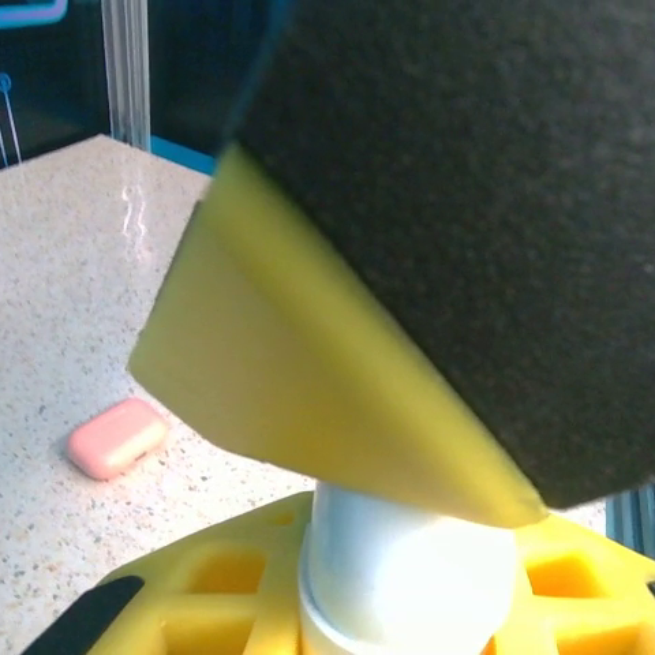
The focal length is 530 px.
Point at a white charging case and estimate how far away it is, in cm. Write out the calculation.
Position in the image: (410, 553)
Edges: (301, 558), (507, 611)
Size in pixels = √((507 - 301)² + (611 - 558)²) = 213 px
Real size ≈ 2.4 cm
Distance = focal length × real size / size in pixels = 530 × 2.4 / 213 = 6.0 cm
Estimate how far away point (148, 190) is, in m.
0.633
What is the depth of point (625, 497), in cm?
43.0
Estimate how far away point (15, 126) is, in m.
0.599
